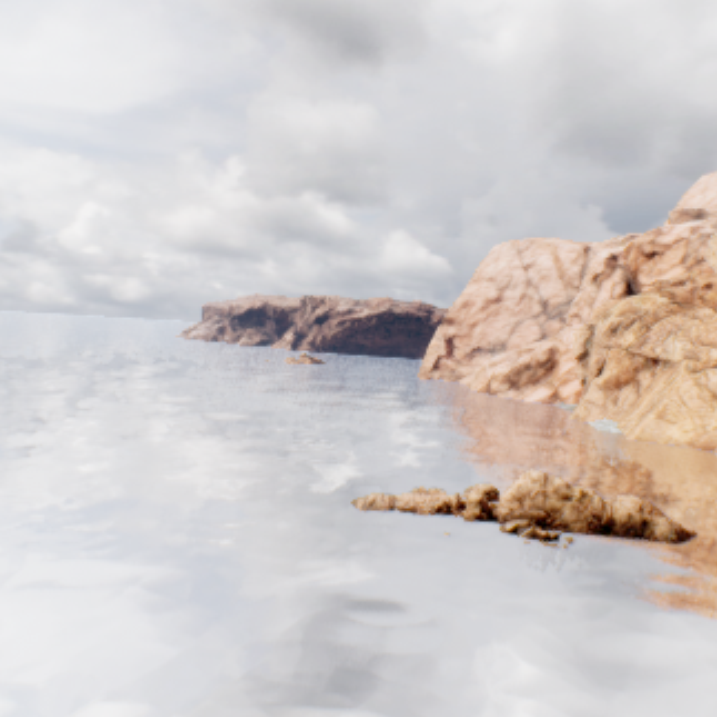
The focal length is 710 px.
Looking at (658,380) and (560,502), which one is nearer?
(560,502)

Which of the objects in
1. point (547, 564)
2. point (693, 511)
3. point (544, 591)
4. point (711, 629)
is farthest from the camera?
point (693, 511)

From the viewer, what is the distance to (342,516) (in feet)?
126

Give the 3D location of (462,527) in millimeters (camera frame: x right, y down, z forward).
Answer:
(5251, 8152, 37811)

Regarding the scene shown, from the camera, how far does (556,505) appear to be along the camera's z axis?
3849 centimetres

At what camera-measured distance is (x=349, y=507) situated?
40.2 meters

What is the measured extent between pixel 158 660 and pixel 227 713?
3.53m

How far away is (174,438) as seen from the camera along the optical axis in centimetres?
5675

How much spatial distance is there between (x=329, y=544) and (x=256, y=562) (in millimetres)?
4045

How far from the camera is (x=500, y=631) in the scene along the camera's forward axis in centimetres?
2586

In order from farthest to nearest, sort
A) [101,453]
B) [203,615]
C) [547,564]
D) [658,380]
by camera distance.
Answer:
1. [658,380]
2. [101,453]
3. [547,564]
4. [203,615]

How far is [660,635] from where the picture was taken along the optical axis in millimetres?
26330

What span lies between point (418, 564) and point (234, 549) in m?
7.92

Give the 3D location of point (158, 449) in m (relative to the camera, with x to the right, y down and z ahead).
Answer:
(-14.29, 6.03, 52.18)

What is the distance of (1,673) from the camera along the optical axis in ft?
68.8

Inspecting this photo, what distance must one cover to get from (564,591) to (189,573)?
14.7 metres

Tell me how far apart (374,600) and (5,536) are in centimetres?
1640

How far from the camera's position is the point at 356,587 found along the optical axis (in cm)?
2886

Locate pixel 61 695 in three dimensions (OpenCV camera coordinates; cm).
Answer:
(-779, 856, 2011)

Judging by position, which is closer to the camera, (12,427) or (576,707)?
(576,707)

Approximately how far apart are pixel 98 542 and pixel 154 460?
16.9 metres

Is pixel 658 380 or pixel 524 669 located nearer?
pixel 524 669

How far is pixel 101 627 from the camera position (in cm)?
2420
